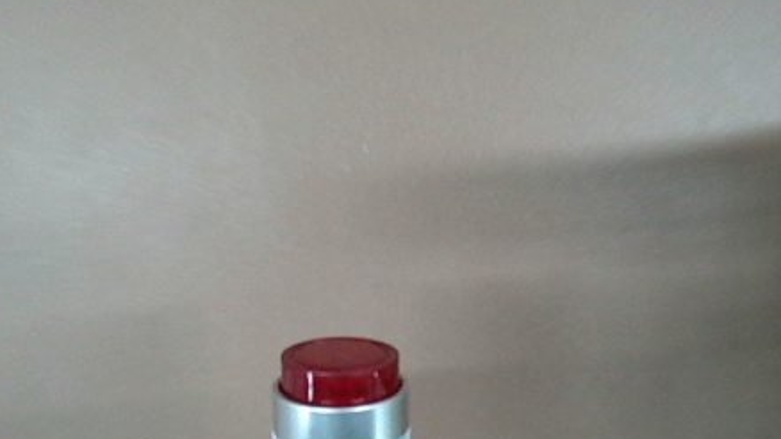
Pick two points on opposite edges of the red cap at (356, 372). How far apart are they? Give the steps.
True span ≈ 2.2 cm
Opposite edges: (282, 372), (398, 372)
Span in the image = 398 − 282 = 116 px
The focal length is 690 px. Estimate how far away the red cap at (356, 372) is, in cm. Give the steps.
Distance = focal length × true span / span in the image = 690 × 2.2 / 116 = 13.1 cm
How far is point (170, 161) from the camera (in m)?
0.258
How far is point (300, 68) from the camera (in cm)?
25.5
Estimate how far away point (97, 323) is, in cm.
26.7
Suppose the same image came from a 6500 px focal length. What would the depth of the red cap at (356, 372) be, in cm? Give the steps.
Distance = focal length × true span / span in the image = 6500 × 2.2 / 116 = 123.3 cm
